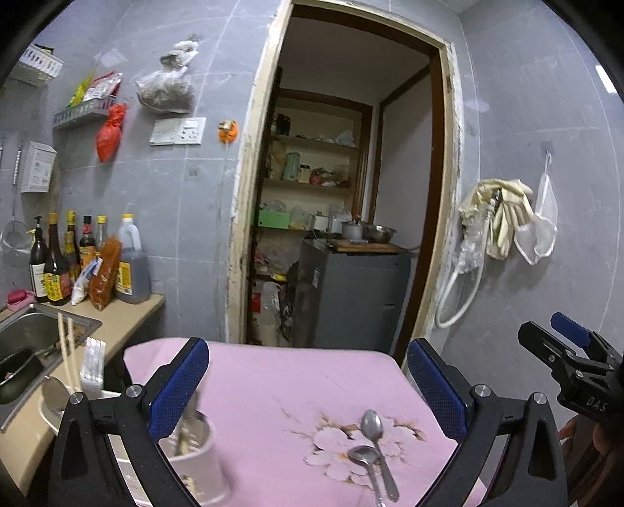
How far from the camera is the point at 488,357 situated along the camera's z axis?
0.616 meters

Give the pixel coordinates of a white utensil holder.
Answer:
[195,460]

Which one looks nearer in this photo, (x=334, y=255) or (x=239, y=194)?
(x=239, y=194)

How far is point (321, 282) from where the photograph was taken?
112.7 cm

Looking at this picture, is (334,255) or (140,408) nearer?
(140,408)

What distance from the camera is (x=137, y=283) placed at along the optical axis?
552mm

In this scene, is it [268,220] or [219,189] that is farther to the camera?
[268,220]

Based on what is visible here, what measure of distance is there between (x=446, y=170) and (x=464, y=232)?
0.801ft

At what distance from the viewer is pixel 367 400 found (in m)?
0.372

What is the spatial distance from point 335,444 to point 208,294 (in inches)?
22.15

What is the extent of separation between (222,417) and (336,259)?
2.912ft

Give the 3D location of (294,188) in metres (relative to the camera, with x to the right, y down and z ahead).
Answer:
(-0.116, -0.700, 1.947)

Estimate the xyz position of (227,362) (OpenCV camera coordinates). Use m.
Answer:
(-0.145, 0.162, 0.393)

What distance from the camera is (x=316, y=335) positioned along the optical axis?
3.888 feet

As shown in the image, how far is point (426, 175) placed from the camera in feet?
3.604

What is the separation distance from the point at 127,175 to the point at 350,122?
76.25 inches

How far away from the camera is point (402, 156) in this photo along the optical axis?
1.350 meters

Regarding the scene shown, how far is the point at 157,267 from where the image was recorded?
0.633 m
